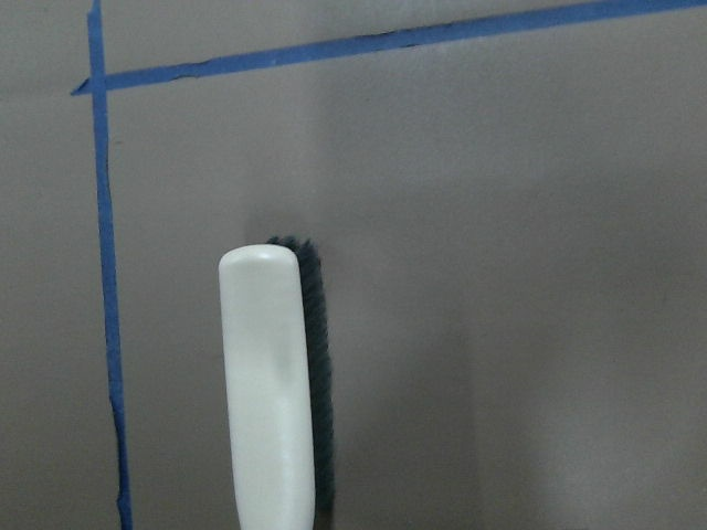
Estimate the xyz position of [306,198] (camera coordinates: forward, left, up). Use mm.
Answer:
(308, 29, 39)

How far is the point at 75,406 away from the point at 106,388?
26 mm

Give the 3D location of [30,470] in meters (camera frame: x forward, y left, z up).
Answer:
(0.339, 0.216, -0.139)

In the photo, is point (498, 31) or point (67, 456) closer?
point (498, 31)

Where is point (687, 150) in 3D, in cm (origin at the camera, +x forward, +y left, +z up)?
(27.4, -18.0, 6.1)

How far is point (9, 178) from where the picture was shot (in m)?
0.338

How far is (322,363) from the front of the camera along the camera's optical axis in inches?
11.98

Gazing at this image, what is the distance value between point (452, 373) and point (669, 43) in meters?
0.217

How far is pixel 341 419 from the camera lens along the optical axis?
30.6 centimetres

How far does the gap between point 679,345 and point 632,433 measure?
5.4cm

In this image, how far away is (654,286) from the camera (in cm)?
27.7

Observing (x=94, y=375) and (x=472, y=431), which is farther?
(x=94, y=375)

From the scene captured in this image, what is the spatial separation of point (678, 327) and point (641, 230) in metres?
0.056

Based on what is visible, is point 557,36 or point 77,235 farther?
point 77,235

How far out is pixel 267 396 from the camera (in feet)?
0.905

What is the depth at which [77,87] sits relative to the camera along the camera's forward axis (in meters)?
0.330

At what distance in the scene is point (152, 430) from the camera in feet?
1.067

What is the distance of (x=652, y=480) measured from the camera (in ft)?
0.906

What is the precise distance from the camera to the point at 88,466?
333 mm

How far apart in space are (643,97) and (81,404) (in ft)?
1.270

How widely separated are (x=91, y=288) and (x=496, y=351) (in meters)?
0.257
